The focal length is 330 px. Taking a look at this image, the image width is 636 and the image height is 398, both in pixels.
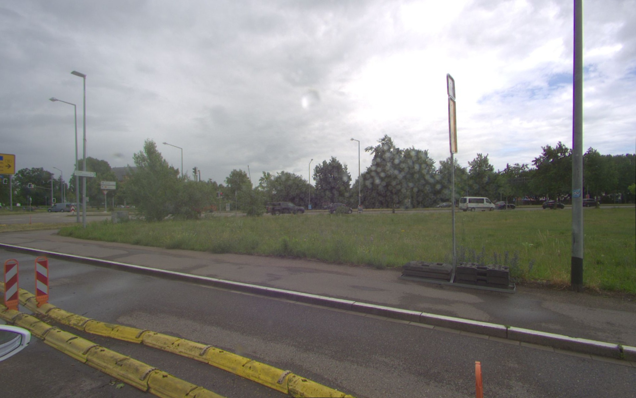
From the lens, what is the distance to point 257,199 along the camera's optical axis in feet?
103

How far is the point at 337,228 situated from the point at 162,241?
9.56 metres

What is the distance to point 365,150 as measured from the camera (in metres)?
46.3

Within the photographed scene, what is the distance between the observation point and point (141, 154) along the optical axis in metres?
24.3

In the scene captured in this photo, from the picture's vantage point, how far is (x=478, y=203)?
51427 millimetres

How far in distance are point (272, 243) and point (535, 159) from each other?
58.7m

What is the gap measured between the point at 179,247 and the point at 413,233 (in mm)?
10252

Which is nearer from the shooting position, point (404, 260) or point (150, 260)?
point (404, 260)

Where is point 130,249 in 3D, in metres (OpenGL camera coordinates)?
(-6.22, -1.41, -10.75)

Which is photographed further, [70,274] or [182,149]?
[182,149]

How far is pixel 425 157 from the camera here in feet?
243

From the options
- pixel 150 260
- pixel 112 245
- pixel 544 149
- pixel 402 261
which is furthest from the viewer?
pixel 544 149

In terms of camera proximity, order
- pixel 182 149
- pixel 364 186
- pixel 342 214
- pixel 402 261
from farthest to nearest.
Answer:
pixel 364 186 > pixel 182 149 > pixel 342 214 > pixel 402 261

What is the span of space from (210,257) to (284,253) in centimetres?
207

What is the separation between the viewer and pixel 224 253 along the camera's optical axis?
9.52 metres

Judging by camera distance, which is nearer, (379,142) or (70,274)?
(70,274)

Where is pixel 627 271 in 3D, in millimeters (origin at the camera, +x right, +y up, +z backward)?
(5997, -1229, -6305)

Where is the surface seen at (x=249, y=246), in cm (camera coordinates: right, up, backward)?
(-202, -117, -949)

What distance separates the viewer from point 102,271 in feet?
26.0

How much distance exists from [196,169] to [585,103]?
4258cm

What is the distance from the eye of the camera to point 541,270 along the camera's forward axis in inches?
258

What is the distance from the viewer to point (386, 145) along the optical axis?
149 ft

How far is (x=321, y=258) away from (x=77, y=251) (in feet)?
26.7
